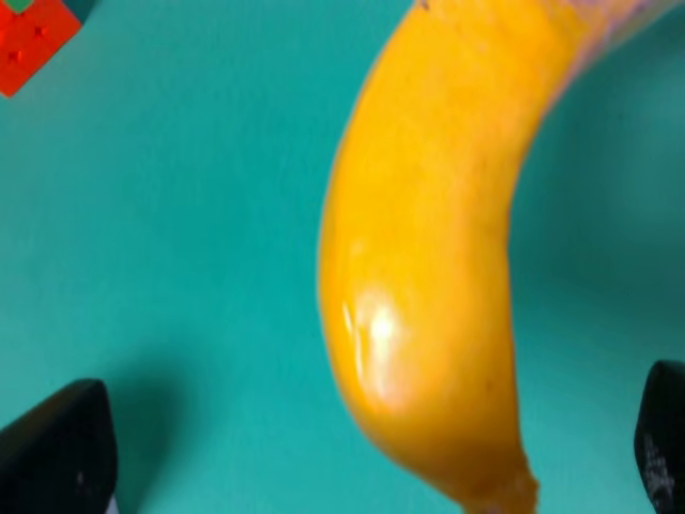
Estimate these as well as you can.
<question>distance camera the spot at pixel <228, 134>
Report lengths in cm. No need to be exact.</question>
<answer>33 cm, roughly.</answer>
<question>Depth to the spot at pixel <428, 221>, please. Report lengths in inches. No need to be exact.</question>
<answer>It's about 4 in away.</answer>
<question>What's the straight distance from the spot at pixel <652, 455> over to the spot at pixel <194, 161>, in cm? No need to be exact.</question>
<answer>Close to 26 cm.</answer>
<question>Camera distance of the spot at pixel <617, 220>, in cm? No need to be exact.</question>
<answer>That's 32 cm.</answer>
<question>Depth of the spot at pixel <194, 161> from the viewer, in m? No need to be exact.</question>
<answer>About 0.33 m from the camera.</answer>
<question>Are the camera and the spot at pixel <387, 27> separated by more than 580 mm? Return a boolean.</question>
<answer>False</answer>
